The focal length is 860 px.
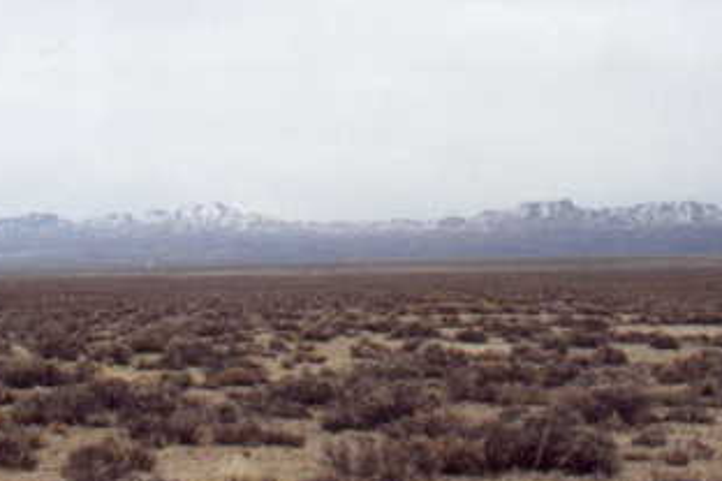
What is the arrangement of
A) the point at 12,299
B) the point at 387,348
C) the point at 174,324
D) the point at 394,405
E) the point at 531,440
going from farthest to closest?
the point at 12,299
the point at 174,324
the point at 387,348
the point at 394,405
the point at 531,440

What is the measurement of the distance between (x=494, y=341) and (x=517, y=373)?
9734mm

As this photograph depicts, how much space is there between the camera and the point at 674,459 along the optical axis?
1198 centimetres

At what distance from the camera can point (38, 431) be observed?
13.4 m

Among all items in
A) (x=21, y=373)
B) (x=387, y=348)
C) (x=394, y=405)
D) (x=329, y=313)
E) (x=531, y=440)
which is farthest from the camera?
(x=329, y=313)

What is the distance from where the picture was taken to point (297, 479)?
35.3 feet

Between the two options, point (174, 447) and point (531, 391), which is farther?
point (531, 391)

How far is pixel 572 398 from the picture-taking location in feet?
52.8

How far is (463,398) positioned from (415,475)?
7.42 m

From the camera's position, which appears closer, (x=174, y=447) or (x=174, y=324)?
(x=174, y=447)

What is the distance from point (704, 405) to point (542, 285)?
54888mm

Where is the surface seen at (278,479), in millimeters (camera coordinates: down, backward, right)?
(3101, -10833, -1057)

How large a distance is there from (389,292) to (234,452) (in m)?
50.2

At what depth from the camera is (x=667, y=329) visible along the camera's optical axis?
3407 cm

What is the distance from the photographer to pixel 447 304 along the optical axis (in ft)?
157

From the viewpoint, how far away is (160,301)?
2070 inches

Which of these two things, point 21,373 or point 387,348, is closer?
point 21,373

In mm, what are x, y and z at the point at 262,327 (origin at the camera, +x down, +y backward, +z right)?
(3559, -34594, -4020)

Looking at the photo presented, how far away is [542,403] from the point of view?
16.5m

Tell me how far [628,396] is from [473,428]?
3738 mm

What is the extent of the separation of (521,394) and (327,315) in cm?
2399

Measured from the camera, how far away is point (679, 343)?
28.1 meters

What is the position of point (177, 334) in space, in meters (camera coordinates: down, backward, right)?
(3.36, -30.03, -6.59)
